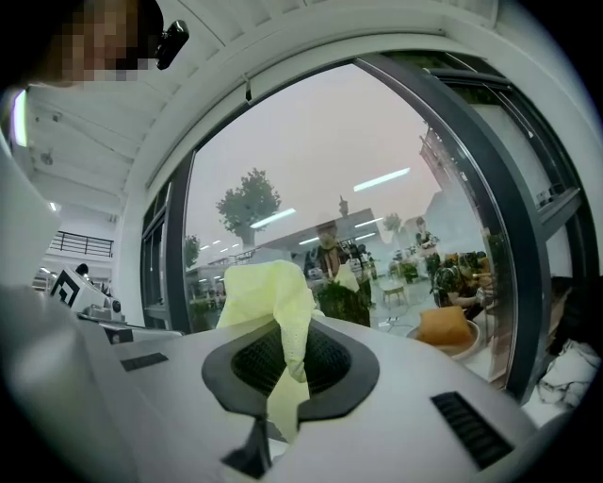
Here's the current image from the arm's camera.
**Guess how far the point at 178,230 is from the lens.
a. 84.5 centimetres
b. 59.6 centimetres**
a. 84.5 centimetres

